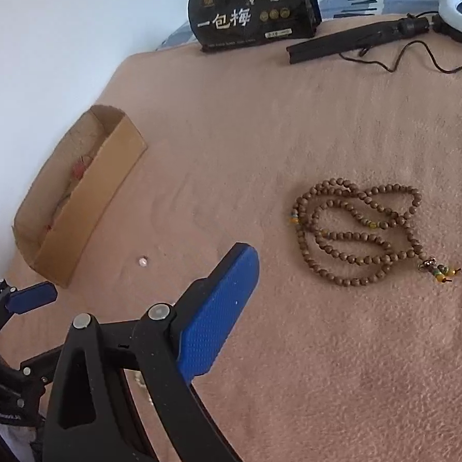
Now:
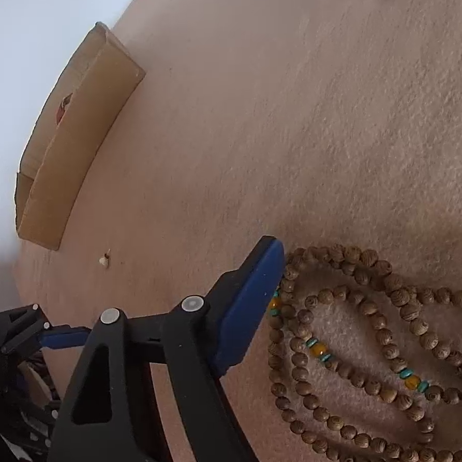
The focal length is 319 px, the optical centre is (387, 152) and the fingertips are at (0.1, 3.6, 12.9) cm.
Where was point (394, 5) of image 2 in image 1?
[323, 91]
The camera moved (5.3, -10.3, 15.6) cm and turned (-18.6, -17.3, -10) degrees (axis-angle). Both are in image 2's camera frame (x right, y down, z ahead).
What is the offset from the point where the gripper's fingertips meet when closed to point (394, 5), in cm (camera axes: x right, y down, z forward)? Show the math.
Same point in image 1: (323, 91)
Lens distortion: too large to triangulate
Estimated depth ~ 18.7 cm
Right of the camera ~ 0.4 cm
Down from the camera ~ -9.4 cm
Offset = (right, down, depth) - fingertips = (0.4, -9.4, 18.7) - (0.1, 3.6, 12.9) = (0.3, -13.0, 5.8) cm
Is that point where the fingertips would close? no
